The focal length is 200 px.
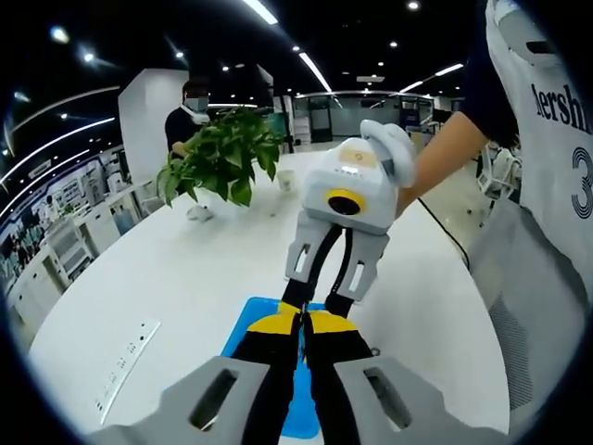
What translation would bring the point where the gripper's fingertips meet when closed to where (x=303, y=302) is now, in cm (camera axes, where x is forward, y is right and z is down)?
(3.8, 0.0, 0.7)

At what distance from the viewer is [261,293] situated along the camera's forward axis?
32.3 cm

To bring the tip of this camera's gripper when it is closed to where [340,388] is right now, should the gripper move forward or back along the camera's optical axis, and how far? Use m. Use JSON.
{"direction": "back", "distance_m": 0.074}

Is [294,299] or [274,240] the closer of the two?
[294,299]

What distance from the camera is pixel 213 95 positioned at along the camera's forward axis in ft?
13.372

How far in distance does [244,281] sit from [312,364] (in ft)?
1.049

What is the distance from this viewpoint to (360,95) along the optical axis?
194.90 inches

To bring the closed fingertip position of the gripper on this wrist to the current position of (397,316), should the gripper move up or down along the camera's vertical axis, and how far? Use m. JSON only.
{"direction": "down", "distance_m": 0.080}

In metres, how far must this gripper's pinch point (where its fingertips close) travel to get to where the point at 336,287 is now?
0.046

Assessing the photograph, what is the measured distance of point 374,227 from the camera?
0.490 ft

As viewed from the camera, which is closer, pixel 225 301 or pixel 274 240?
pixel 225 301

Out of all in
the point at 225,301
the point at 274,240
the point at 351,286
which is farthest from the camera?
the point at 274,240

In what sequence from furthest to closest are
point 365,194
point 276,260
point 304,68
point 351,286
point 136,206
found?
1. point 304,68
2. point 136,206
3. point 276,260
4. point 351,286
5. point 365,194

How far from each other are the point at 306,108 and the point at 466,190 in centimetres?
516.2

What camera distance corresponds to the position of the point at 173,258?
1.447ft

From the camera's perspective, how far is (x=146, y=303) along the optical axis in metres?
0.296

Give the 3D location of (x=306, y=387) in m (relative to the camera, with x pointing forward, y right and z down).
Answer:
(0.170, 0.008, 0.192)

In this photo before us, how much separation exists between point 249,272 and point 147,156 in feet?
10.612

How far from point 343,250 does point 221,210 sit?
0.454 m

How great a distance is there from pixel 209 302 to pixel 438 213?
8.171 ft

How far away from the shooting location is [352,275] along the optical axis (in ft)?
0.499

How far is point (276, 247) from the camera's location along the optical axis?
0.442 m

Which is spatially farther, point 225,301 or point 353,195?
point 225,301

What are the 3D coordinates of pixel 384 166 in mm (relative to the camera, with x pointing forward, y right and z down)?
(123, 59, -40)

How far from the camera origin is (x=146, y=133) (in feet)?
7.086

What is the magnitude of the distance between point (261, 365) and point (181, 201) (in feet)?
3.393

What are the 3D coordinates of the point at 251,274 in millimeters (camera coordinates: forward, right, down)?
(369, -95, 101)
